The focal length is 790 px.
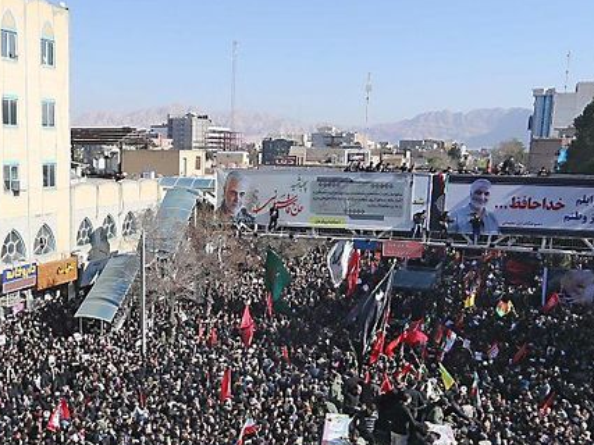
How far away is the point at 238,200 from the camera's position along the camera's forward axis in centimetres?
2994

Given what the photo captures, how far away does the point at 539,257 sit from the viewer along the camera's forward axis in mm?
30593

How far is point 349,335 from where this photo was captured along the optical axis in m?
23.2

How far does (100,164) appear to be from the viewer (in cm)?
4460

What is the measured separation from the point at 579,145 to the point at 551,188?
23070mm

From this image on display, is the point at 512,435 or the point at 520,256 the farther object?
the point at 520,256

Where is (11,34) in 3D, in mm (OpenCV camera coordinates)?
(-9563, -6386, 25924)

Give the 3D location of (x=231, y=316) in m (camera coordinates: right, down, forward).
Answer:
(-2.07, 2.95, 24.70)

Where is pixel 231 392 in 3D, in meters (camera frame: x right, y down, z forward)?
(-1.44, 3.76, 17.25)

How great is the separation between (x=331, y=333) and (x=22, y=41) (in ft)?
47.2

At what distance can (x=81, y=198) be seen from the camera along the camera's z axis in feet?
99.3

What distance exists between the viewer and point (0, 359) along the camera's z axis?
18.9 m

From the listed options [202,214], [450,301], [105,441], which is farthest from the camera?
[202,214]

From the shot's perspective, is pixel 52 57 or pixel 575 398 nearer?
pixel 575 398

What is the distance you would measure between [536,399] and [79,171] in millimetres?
25452

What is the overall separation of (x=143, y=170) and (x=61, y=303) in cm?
2159

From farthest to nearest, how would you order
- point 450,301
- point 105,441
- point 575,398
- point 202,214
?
point 202,214
point 450,301
point 575,398
point 105,441

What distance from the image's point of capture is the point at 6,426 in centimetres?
1472

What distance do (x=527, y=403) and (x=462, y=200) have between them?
11149 millimetres

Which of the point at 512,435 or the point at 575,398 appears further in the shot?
the point at 575,398

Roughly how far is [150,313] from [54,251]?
18.2ft

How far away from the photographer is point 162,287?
27110 mm

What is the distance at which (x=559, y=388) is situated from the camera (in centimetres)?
1909
